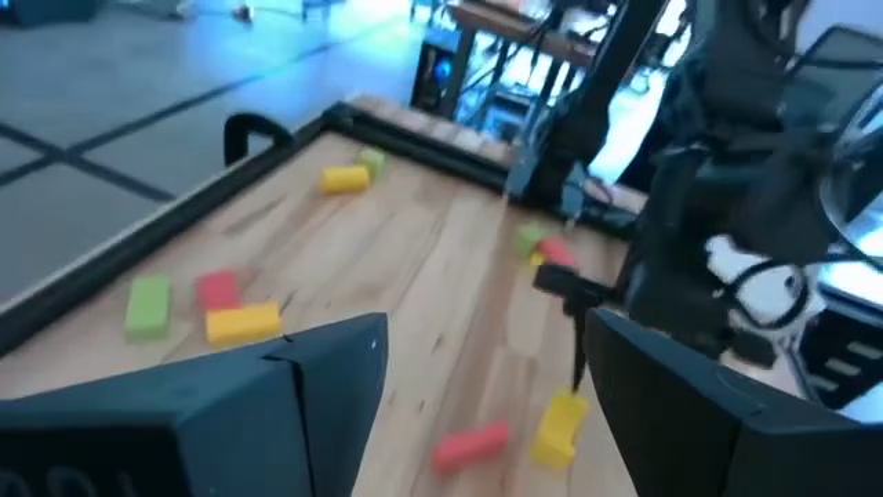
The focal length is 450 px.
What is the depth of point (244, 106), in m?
2.477
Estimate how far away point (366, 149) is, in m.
0.656
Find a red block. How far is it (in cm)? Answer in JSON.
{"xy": [467, 447], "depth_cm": 34.6}
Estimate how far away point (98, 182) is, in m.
1.748
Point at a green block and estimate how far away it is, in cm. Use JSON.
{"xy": [148, 296], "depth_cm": 39.2}
